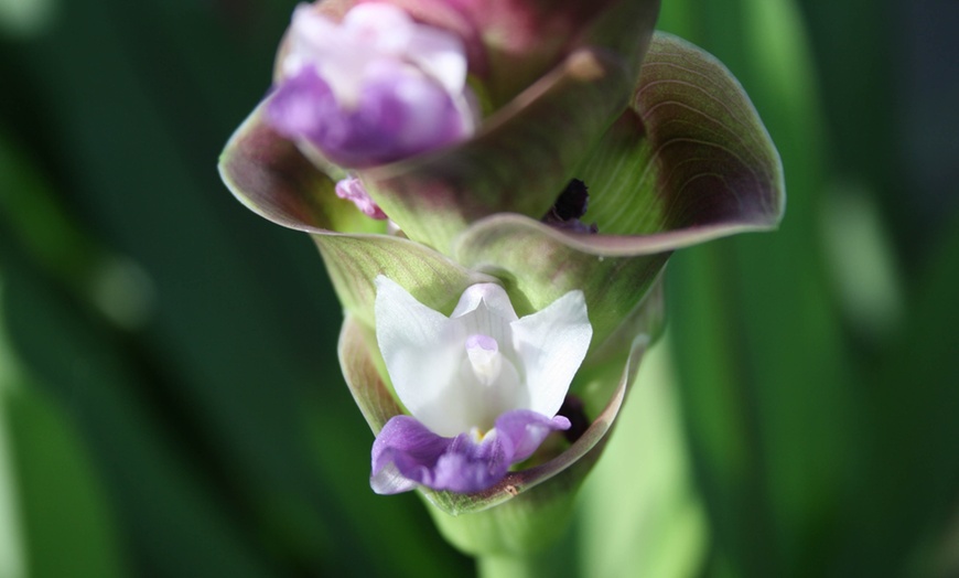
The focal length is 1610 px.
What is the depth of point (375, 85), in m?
0.144
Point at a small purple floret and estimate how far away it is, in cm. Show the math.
Position in the image: (370, 119)
Edges: (267, 113), (465, 124)
Apparent size = sqrt((465 - 267)^2 + (124 - 113)^2) = 198 px
Physical size: about 1.8 cm
Depth = focal length * physical size / apparent size = 1610 * 1.8 / 198 = 14.6 cm
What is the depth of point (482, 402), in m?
0.170
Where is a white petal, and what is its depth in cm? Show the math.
Position in the image: (420, 356)
Edges: (383, 276), (452, 435)
Apparent size = sqrt((452 - 383)^2 + (435 - 276)^2) = 173 px
Physical size: about 1.8 cm
Depth = focal length * physical size / apparent size = 1610 * 1.8 / 173 = 16.8 cm
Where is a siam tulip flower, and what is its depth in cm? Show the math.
Position in the image: (472, 384)
Edges: (370, 479), (580, 291)
Apparent size = sqrt((580 - 370)^2 + (479 - 291)^2) = 282 px
Physical size: about 2.9 cm
Depth = focal length * physical size / apparent size = 1610 * 2.9 / 282 = 16.6 cm
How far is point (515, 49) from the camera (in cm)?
15.4
